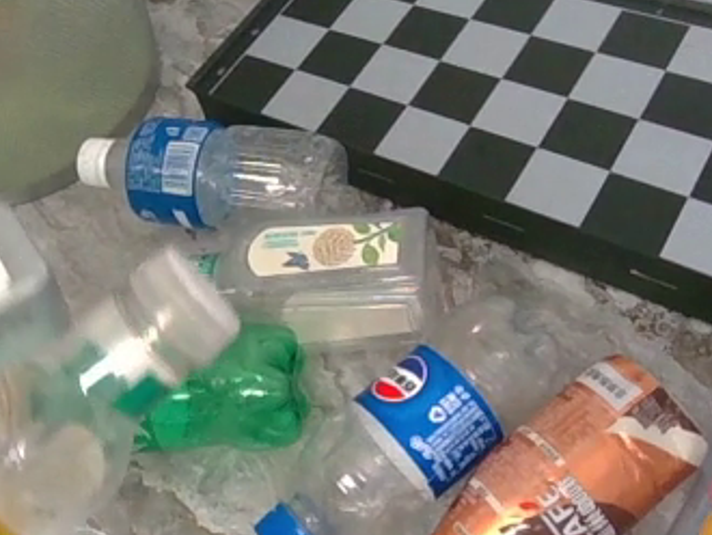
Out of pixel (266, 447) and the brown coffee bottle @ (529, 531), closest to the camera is the brown coffee bottle @ (529, 531).
